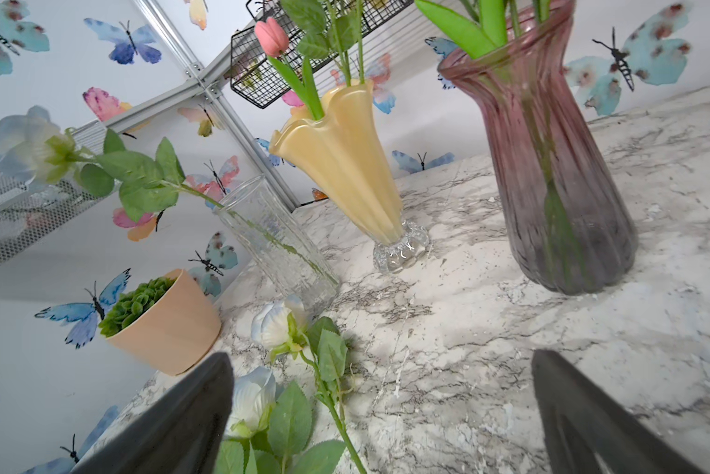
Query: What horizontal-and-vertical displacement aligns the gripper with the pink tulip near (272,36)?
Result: left 139 mm and up 79 mm
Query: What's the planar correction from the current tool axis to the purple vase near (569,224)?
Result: right 152 mm and down 42 mm
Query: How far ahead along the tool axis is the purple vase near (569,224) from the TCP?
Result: 150 mm
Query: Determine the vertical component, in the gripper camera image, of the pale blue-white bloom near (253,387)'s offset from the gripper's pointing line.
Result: down 229 mm
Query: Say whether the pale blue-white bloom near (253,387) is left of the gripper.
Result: yes
